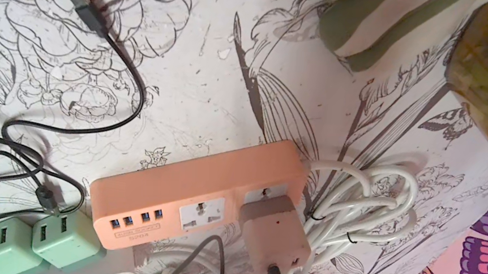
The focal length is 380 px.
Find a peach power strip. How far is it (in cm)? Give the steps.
Location: (157, 204)
Endpoints: (93, 217), (306, 172)
Span in the image = √((306 − 93)² + (217 − 172)²) = 218 px
Real span ≈ 15.4 cm
Distance from the camera = focal length × real span / span in the image = 380 × 15.4 / 218 = 26.8 cm
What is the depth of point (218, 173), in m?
0.277
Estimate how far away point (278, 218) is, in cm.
27.9
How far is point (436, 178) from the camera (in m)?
0.403
